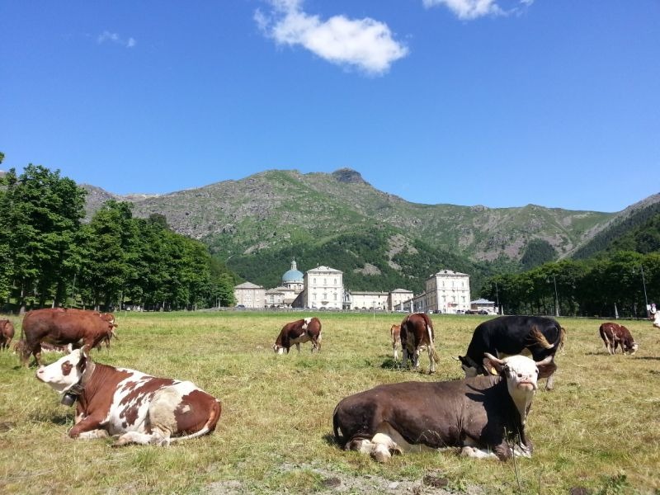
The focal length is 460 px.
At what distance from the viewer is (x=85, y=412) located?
8656 mm

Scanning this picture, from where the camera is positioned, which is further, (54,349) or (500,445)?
(54,349)

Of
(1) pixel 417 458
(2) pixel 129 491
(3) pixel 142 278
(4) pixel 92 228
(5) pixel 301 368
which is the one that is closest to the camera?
(2) pixel 129 491

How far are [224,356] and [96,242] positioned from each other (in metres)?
45.1

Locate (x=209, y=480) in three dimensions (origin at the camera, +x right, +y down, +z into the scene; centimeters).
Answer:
(-158, 307, 604)

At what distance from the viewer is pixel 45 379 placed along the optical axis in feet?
27.6

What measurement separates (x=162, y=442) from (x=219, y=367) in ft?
24.7

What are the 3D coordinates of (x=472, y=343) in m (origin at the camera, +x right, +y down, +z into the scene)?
(4.34, 2.93, 13.97)

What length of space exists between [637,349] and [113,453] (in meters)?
28.0

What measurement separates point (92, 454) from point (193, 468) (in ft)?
6.10

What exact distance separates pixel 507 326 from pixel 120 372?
410 inches

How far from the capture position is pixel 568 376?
51.0 feet

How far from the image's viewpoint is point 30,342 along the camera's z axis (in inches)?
589

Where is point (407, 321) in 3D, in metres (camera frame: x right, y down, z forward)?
(3.06, 2.90, 18.02)

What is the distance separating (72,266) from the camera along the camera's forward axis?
4700 cm

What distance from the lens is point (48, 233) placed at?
44.9m

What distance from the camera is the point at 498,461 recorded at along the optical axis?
22.8ft

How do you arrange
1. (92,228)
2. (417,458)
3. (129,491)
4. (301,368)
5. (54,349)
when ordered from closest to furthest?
(129,491), (417,458), (301,368), (54,349), (92,228)

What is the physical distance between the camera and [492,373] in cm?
946

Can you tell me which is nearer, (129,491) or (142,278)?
(129,491)

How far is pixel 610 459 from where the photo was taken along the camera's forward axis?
23.1ft

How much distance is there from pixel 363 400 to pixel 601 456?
3.81 meters

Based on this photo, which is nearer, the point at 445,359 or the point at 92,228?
the point at 445,359
